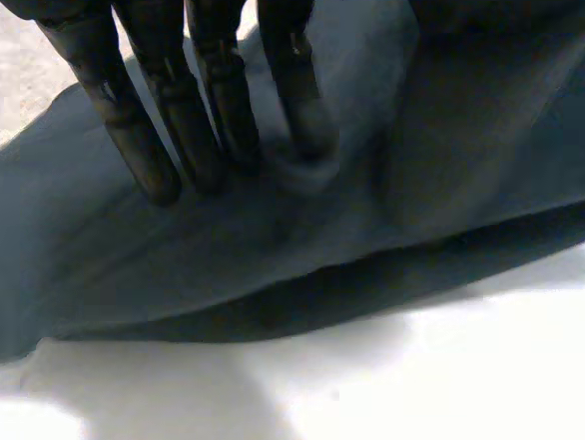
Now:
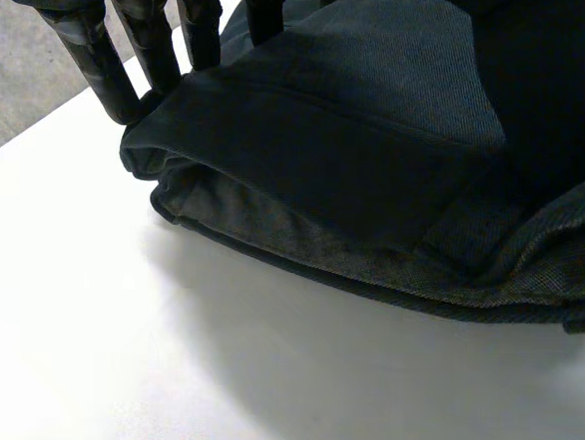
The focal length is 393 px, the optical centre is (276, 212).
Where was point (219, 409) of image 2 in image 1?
[270, 395]
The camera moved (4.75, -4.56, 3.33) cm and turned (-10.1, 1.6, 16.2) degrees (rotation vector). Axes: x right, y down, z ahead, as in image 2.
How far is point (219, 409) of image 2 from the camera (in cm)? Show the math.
Match in image 1: (270, 395)
Lens distortion: small
With the camera's turn undone = (270, 395) rotated by (10.1, -1.6, -16.2) degrees = (299, 313)
Disparity in y = 313 - 409 = -96 px
Pixels from centre = 313 - 212 = 101 px
Depth = (focal length * move down - pixels from centre * move ahead) / disparity = (393 * (-4.56) - 101 * 3.33) / (-96) = (-1792.08 - 336.33) / (-96) = -2128.41 / (-96) = 22.2 cm
